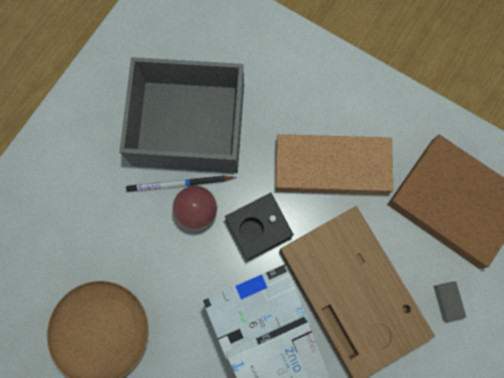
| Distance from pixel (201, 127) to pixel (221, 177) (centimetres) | 7.7 |
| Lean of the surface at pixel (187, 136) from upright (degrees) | 90 |
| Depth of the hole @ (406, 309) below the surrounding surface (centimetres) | 2.0 |
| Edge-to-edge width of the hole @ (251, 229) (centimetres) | 3.1 |
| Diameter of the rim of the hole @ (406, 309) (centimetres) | 1.1 |
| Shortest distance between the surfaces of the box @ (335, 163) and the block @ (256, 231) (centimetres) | 0.8 |
